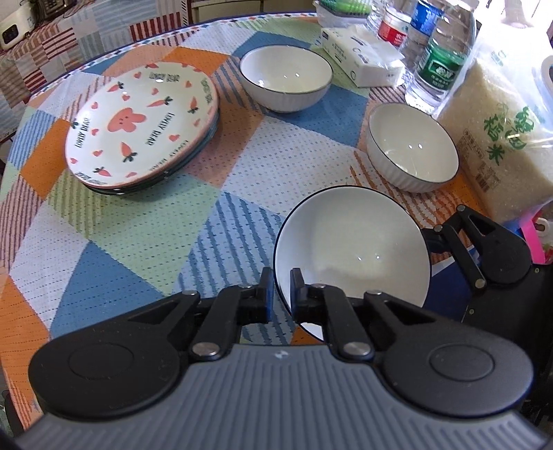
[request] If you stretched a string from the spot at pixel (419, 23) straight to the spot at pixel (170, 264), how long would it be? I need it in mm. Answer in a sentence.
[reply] Measured in 3D, the distance from the spot at pixel (419, 23) to the spot at pixel (170, 264) is 468 millimetres.
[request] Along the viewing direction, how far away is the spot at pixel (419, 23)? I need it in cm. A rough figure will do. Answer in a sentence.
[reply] The spot at pixel (419, 23) has a depth from the camera of 27 centimetres.
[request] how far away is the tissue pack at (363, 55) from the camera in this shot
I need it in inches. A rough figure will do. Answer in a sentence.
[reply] The estimated depth of the tissue pack at (363, 55) from the camera is 13 inches.
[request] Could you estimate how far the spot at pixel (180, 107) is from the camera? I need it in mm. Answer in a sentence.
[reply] The range from the camera to the spot at pixel (180, 107) is 283 millimetres.
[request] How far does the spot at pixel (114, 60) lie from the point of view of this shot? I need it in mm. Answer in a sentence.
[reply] The z-distance from the camera to the spot at pixel (114, 60) is 382 millimetres.
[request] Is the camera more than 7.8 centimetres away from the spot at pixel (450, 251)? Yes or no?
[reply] Yes.
